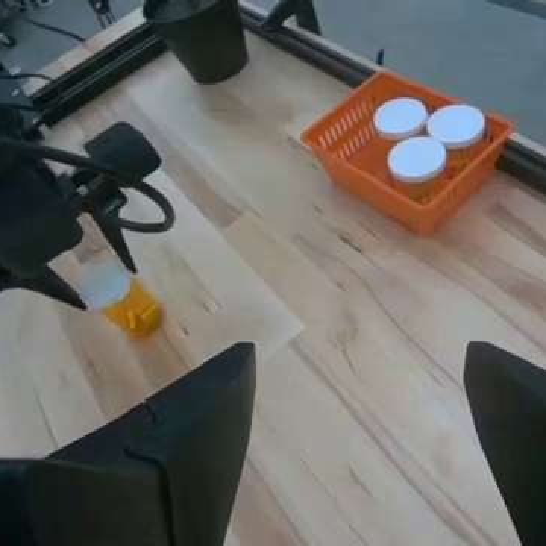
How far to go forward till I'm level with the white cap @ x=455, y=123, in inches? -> 12.5 inches or so.
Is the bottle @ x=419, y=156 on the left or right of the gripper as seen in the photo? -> Pretty sure it's right.
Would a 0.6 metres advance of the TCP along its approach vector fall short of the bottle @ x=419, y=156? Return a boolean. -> false
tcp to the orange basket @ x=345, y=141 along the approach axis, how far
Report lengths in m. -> 0.398 metres along the approach axis.
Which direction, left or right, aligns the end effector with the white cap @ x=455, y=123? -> From what I can see, right.
